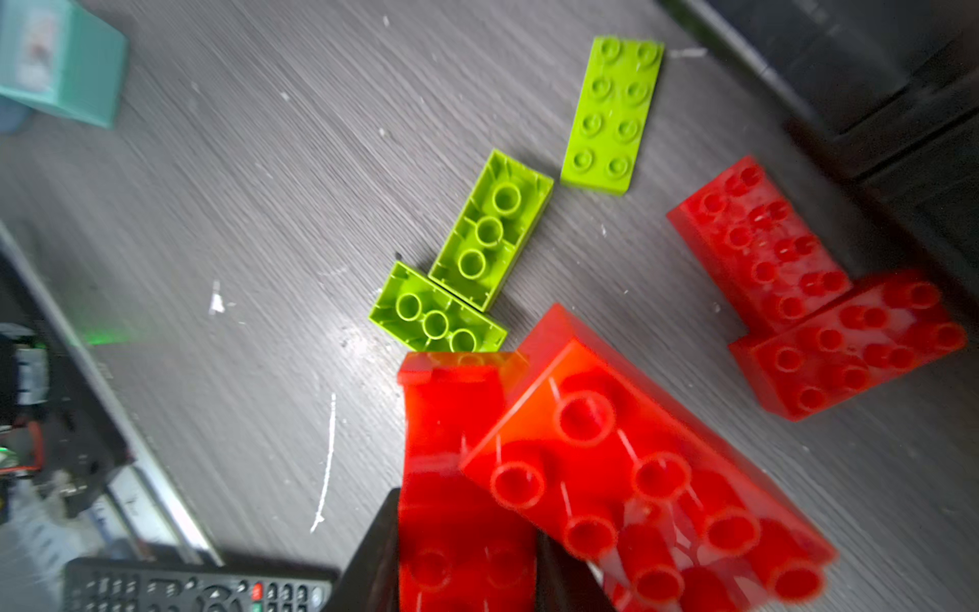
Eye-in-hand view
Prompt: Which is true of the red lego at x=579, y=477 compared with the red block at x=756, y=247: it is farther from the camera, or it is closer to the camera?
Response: closer

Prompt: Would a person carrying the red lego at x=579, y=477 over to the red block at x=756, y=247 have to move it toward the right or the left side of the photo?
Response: right

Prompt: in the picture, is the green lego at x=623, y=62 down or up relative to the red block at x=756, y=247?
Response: up

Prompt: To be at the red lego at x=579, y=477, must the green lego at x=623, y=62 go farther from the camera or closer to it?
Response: closer

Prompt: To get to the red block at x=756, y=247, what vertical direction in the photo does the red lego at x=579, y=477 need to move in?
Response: up

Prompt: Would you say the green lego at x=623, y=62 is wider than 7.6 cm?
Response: nope

